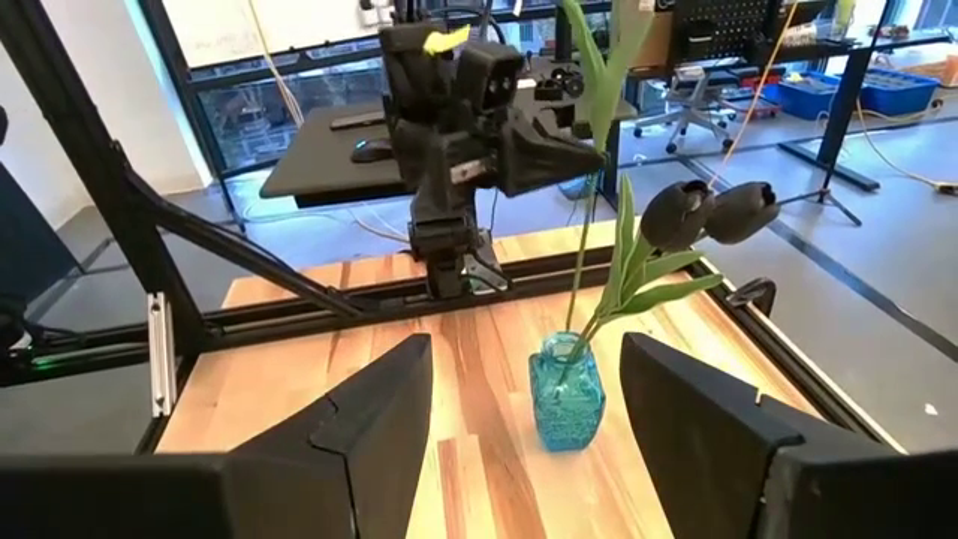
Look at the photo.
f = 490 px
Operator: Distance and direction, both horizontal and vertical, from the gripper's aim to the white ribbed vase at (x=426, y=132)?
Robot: Not in view
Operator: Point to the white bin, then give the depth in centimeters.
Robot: No white bin visible
Operator: Ignoring left-right and up-down, how far ahead of the fingers along the gripper's axis is the blue vase?
Robot: ~28.6 centimetres
